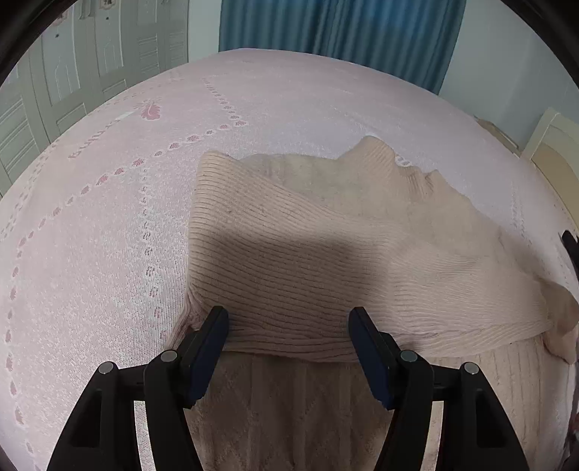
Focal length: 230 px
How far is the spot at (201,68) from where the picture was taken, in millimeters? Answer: Close to 564 mm.
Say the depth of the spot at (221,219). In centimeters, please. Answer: Depth: 14.0 cm.
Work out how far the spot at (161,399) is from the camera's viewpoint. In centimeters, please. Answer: Close to 4.8 cm.
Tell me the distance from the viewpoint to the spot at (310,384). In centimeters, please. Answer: 10.0 cm, roughly.
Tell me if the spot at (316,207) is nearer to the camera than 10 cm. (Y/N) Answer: N
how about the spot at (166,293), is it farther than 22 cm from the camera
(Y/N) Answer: N
